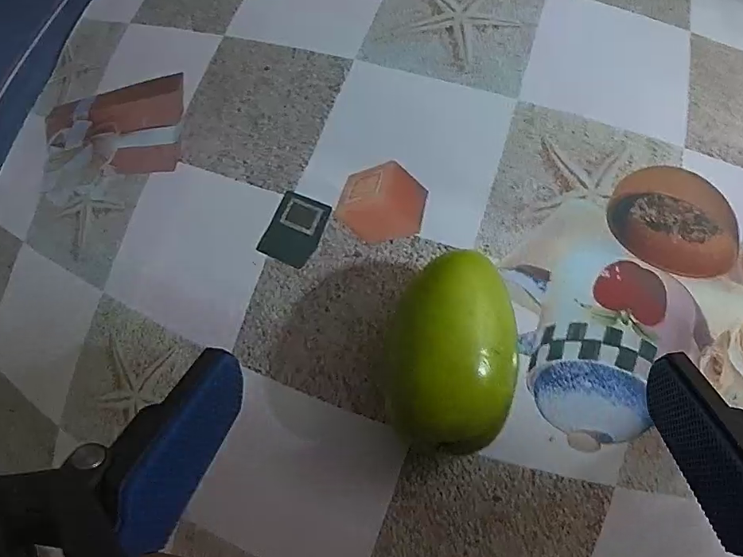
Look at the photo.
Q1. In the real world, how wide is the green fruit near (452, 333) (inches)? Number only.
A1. 1.3

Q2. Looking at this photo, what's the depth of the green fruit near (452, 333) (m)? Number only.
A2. 0.119

